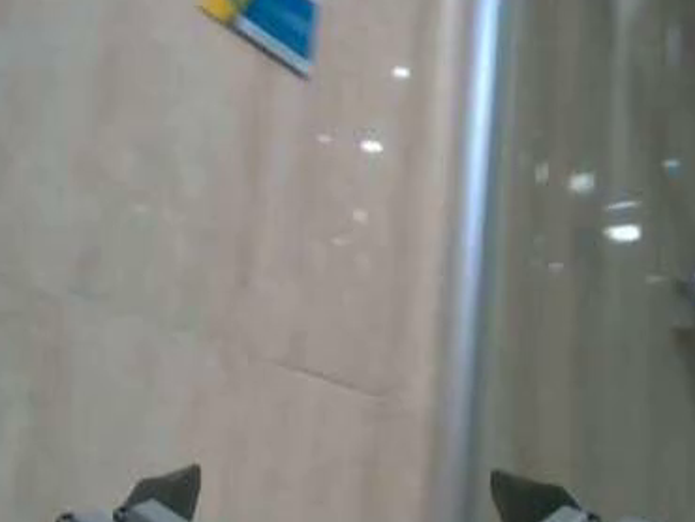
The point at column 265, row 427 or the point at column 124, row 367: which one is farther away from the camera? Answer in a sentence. That's the point at column 265, row 427.
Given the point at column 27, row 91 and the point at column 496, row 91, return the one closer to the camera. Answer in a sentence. The point at column 27, row 91 is the nearer one.
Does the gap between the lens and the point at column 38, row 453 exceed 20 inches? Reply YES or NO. NO.
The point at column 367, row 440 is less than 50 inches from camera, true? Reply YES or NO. YES.
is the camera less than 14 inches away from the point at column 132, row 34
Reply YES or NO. NO.
